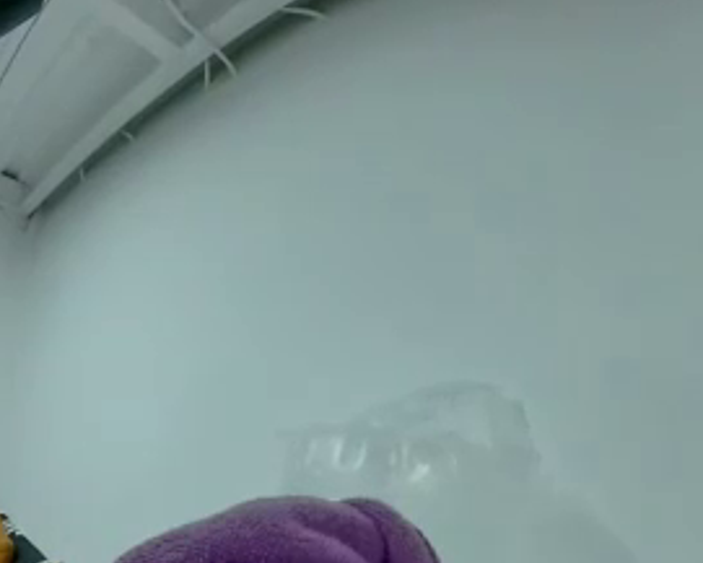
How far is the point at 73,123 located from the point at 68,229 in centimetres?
64.3

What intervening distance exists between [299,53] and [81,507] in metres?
1.856

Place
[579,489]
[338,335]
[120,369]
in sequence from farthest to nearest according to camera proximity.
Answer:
1. [120,369]
2. [338,335]
3. [579,489]

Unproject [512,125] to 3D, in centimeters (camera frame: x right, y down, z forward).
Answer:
(34.9, -33.8, 87.8)

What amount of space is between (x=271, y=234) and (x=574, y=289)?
737 mm

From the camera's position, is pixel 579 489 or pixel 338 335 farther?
pixel 338 335

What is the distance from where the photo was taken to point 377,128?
1069 millimetres

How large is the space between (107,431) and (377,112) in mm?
1311

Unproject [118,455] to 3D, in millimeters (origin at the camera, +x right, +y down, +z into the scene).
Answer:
(-746, 544, 1026)

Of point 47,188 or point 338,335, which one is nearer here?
point 338,335

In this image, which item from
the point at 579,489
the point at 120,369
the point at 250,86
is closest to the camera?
the point at 579,489

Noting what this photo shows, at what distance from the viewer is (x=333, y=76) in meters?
1.267

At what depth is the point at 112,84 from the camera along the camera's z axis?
1772 millimetres

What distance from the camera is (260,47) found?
1611 millimetres

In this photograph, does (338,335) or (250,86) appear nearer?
(338,335)

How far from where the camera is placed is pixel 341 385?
2.590 ft

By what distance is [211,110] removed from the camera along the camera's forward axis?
160.9 cm

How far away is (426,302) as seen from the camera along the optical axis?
0.790m

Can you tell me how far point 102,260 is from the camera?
5.320 ft

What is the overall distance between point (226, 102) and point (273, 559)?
68.81 inches

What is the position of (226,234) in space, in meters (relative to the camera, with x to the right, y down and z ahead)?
(-0.375, -0.156, 1.200)

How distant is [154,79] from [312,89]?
85.2 cm

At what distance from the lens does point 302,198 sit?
1.096 metres
